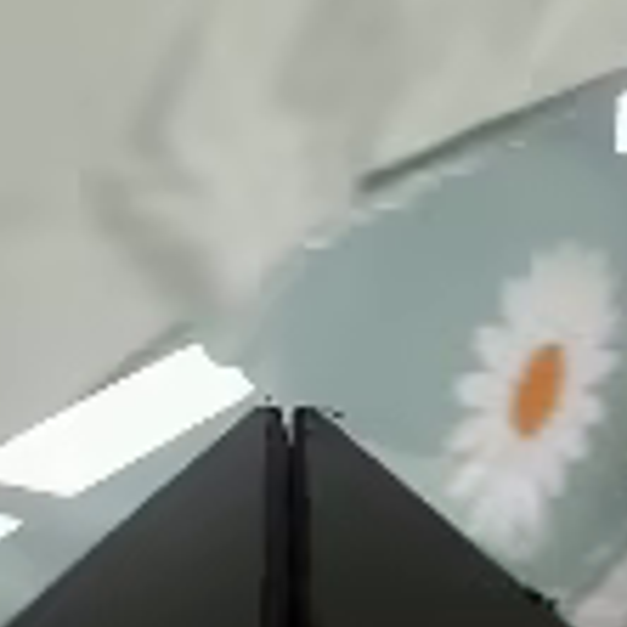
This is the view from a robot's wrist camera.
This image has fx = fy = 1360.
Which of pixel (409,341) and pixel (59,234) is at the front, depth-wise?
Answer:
The closer one is pixel (59,234).
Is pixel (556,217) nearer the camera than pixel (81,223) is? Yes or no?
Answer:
No.
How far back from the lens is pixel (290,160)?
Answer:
Around 0.381 m.
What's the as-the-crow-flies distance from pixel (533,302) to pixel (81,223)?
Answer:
Looks like 0.228 m.
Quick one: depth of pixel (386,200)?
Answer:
0.423 m, roughly.
